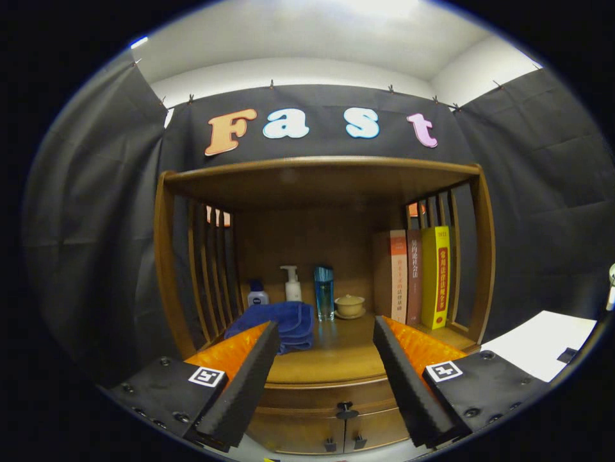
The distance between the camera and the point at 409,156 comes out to one hundred five centimetres.
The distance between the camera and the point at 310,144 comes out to one hundred centimetres.
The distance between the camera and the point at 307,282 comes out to sixty-two centimetres.
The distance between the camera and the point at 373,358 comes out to thirty-two centimetres.
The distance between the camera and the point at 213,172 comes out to twenty-nine centimetres.
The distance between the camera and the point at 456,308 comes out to thirty-six centimetres.
